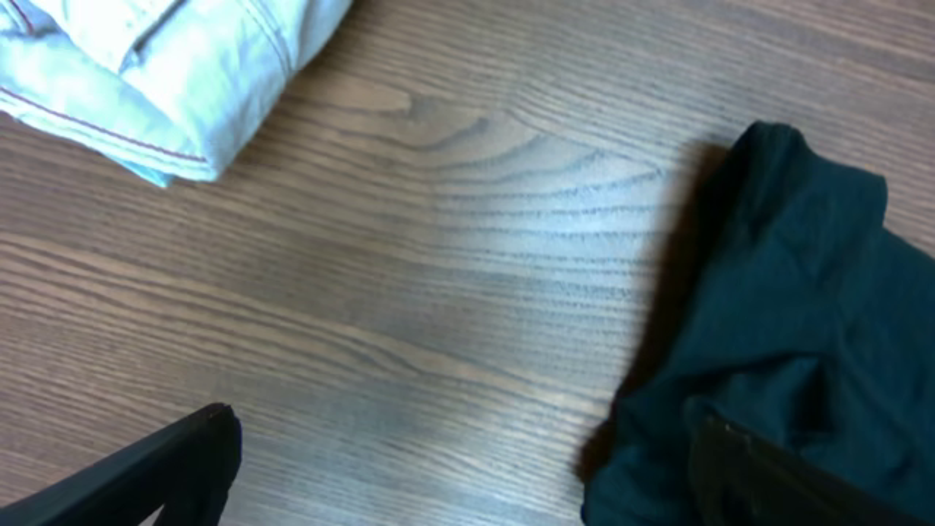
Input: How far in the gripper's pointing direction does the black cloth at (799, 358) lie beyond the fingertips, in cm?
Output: 11.6 cm.
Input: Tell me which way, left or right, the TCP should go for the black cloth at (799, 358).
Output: Right.
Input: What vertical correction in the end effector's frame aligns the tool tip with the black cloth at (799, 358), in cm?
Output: Down by 7.0 cm.
